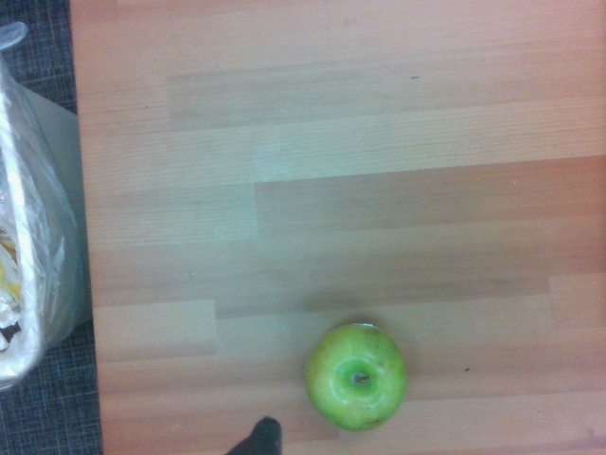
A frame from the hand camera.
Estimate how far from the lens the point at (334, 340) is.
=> 14.8in
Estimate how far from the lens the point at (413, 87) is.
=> 16.1in
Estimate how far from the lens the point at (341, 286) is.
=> 16.3in
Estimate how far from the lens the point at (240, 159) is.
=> 16.2in
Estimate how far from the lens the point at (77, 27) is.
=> 16.3in
